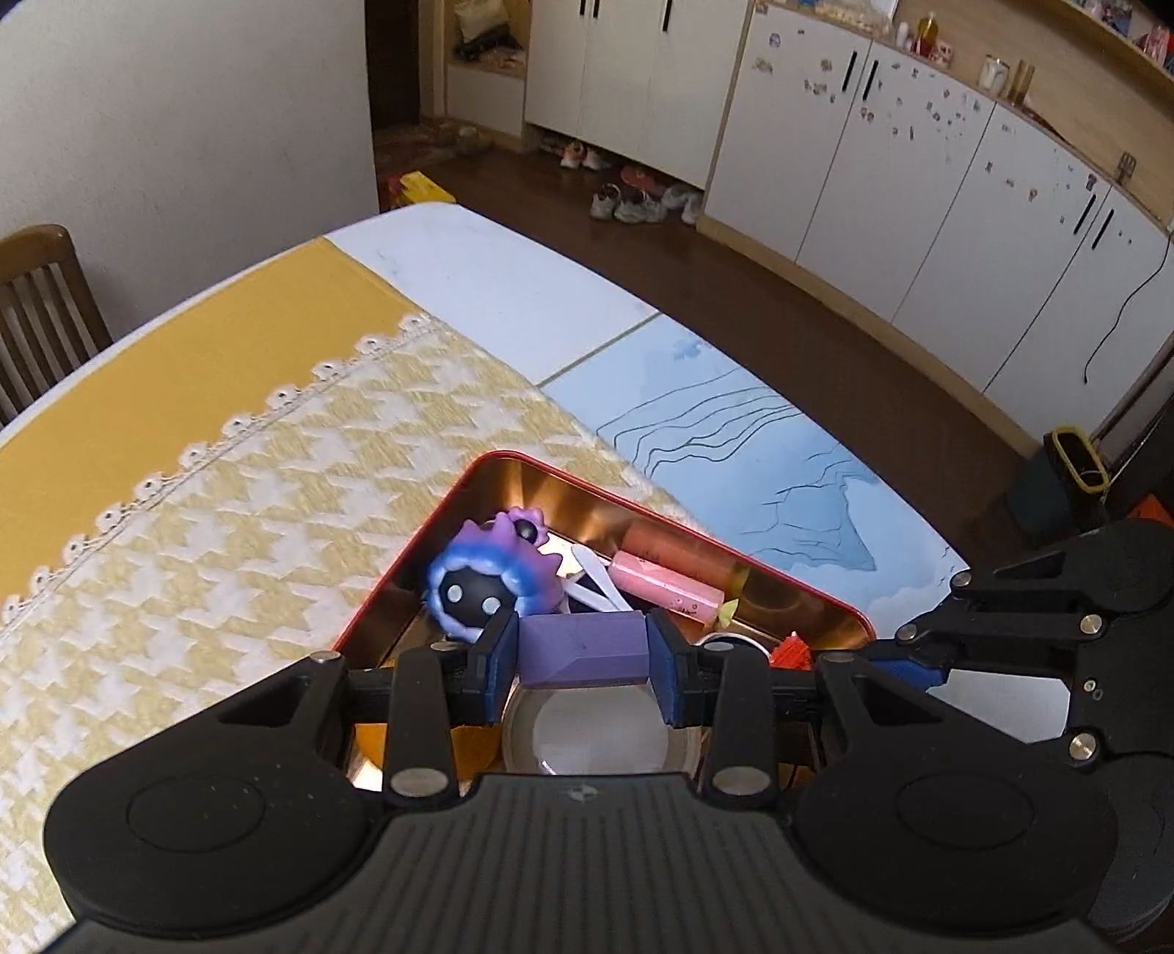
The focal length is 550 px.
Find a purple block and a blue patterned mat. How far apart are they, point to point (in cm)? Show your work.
Purple block: at (584, 646), depth ~ 13.3 cm
Blue patterned mat: at (734, 441), depth ~ 33.1 cm
Offset in the image plane ~ 11.7 cm
Depth offset = 33.1 - 13.3 = 19.8 cm
Total distance = sqrt(offset in the image plane**2 + depth offset**2) = sqrt(11.7**2 + 19.8**2) = 23.0 cm
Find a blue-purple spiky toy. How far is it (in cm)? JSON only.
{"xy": [489, 573], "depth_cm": 19.7}
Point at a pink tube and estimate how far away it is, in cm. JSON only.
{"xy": [665, 588], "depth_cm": 23.4}
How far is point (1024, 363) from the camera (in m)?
1.291
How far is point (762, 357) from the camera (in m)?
1.528
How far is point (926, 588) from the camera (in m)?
0.282
